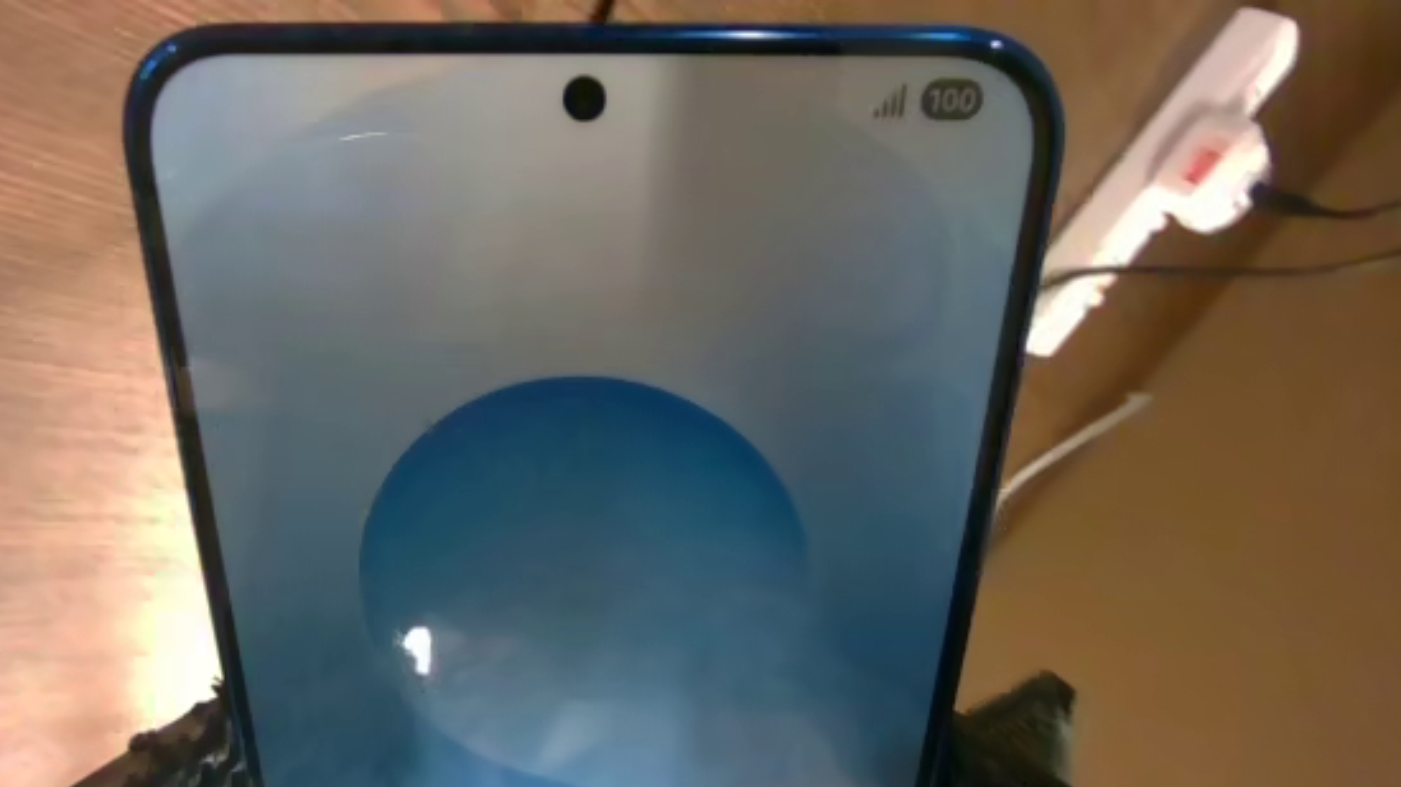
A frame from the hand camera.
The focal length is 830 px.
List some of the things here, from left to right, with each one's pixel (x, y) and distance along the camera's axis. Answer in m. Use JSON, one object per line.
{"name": "white power strip", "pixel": [1195, 161], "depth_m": 0.440}
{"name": "white power plug", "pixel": [1206, 179], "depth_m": 0.435}

